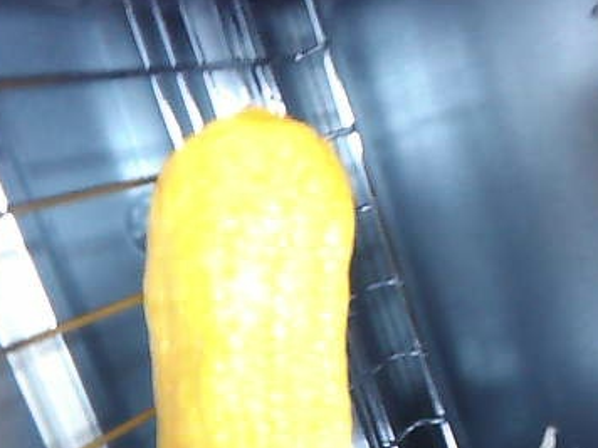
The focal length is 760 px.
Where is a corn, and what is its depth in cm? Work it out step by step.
Position in the image: (252, 425)
Opposite edges: (157, 424), (351, 424)
Apparent size = 351 - 157 = 194 px
Actual size ≈ 3.9 cm
Depth = focal length × actual size / apparent size = 760 × 3.9 / 194 = 15.3 cm
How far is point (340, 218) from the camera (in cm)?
15.3
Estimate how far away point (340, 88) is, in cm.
30.9
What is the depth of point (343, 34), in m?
0.309
